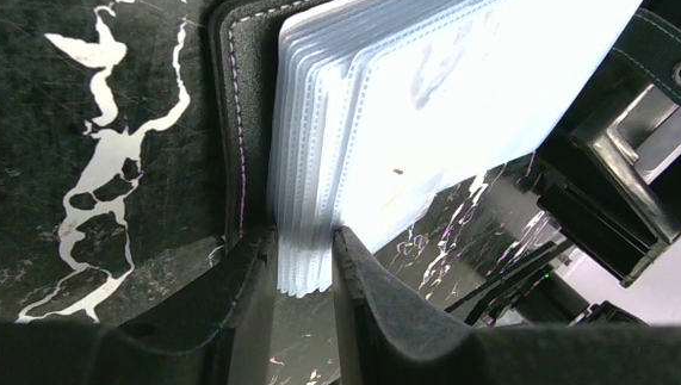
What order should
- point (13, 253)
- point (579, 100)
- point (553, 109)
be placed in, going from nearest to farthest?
point (13, 253), point (553, 109), point (579, 100)

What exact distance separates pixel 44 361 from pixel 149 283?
117 mm

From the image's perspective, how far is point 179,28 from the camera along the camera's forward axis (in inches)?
3.68

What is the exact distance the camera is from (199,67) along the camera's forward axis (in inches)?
4.04

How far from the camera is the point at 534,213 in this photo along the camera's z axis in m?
0.410

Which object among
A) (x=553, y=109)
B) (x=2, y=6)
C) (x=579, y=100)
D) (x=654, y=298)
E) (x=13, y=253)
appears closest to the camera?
(x=2, y=6)

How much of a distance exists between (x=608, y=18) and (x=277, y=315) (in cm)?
16.3

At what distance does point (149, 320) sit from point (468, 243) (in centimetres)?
28.2

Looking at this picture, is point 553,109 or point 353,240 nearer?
point 353,240

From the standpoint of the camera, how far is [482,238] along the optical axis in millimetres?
353

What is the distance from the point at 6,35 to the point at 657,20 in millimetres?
205

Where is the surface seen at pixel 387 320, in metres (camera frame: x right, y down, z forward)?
(0.007, 0.019, 0.080)

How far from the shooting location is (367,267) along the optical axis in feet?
0.350

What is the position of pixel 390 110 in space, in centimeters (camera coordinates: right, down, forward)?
(1.1, -1.9, 12.1)

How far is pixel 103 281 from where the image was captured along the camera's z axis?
129 mm

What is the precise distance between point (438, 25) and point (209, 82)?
51mm

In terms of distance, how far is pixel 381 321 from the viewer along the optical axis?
0.079m

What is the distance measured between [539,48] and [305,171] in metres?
0.084

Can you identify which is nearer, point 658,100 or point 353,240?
point 353,240

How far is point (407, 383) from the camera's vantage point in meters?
0.047

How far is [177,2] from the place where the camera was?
90mm

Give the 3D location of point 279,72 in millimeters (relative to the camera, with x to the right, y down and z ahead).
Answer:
(-13, -26, 108)
